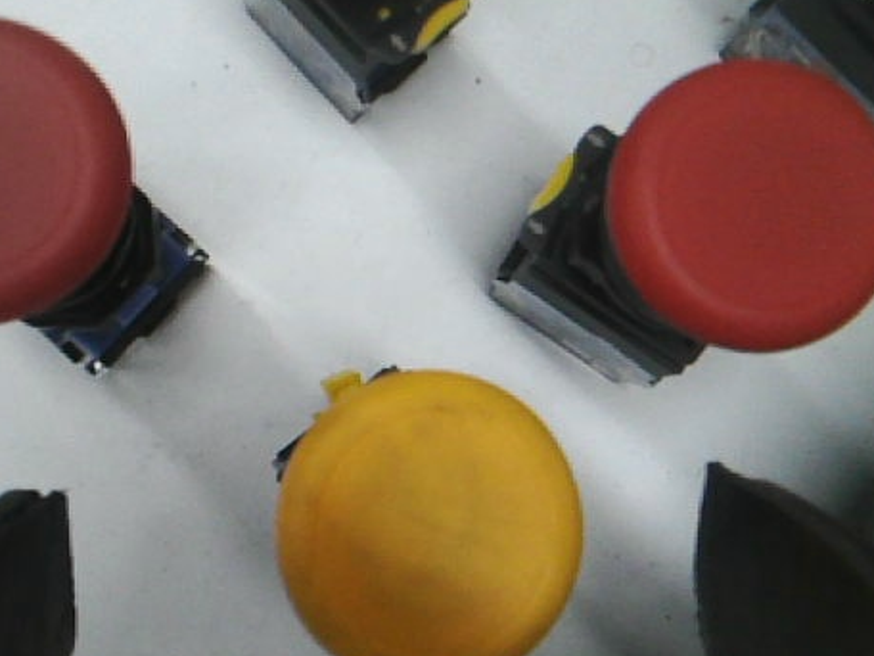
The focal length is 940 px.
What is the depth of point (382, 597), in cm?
11.3
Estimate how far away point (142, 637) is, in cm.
18.1
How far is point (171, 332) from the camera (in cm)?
18.8
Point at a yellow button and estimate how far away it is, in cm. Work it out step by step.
Location: (430, 507)
Opposite edges: (278, 530), (581, 530)
Size in pixels = 581 − 278 = 303 px
Physical size ≈ 3.7 cm
Depth = focal length × physical size / size in pixels = 940 × 3.7 / 303 = 11.5 cm
